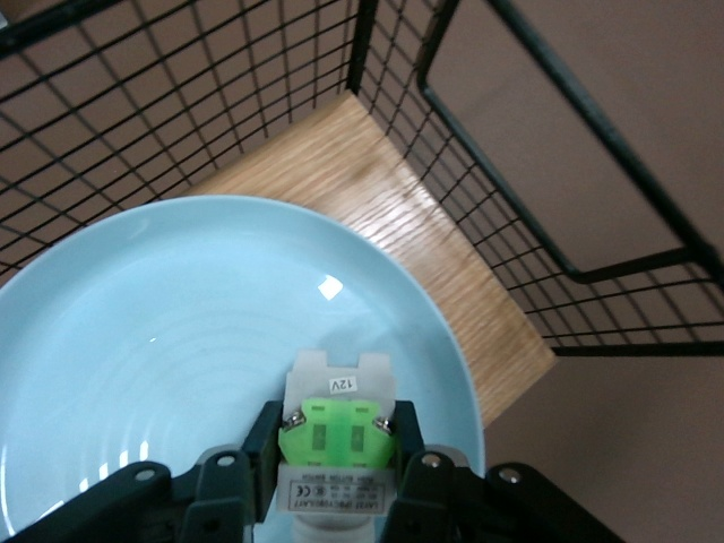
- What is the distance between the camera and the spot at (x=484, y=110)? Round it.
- 15 in
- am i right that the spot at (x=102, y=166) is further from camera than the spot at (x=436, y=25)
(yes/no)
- Yes
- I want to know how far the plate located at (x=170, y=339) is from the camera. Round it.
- 7 in
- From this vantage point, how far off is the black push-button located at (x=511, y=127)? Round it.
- Black push-button not found
